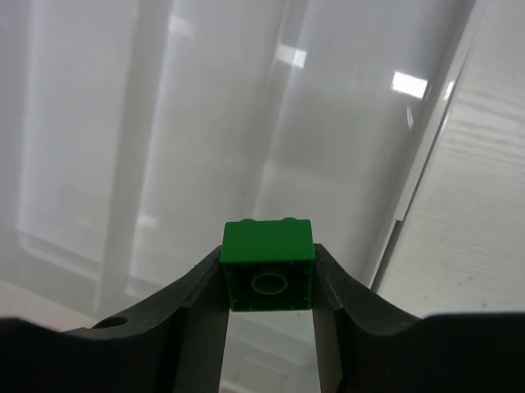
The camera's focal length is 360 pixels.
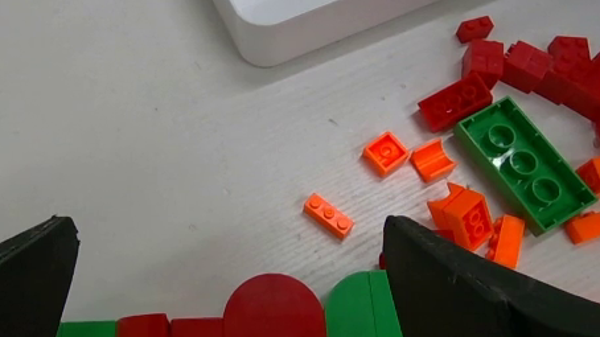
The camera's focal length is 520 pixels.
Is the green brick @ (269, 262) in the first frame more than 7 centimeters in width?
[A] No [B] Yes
[A]
